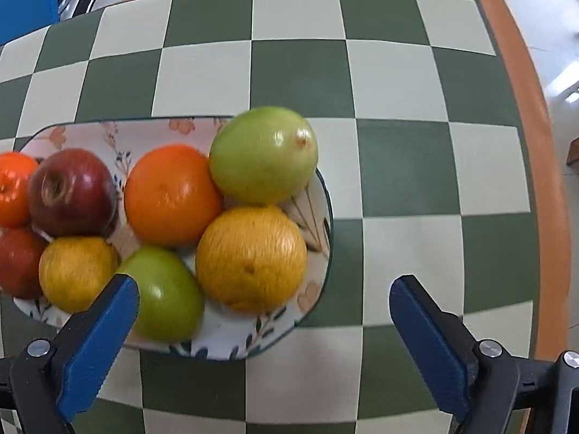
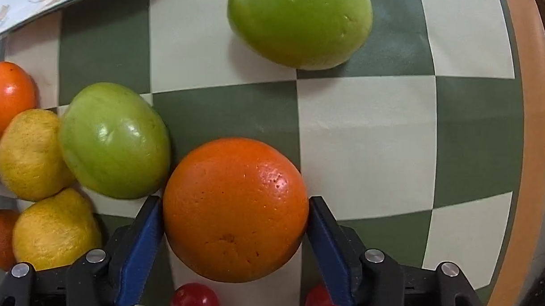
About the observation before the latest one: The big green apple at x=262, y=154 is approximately 6 cm in width.
